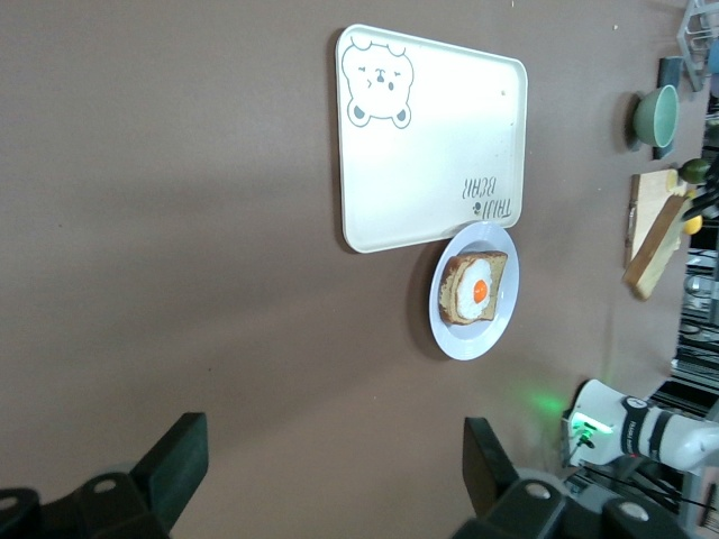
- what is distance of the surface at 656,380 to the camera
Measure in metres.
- Around 1.405 m
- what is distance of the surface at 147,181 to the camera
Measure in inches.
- Around 15.6 in
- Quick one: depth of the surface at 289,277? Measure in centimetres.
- Around 50.4 cm
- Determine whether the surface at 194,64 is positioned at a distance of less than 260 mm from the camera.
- No
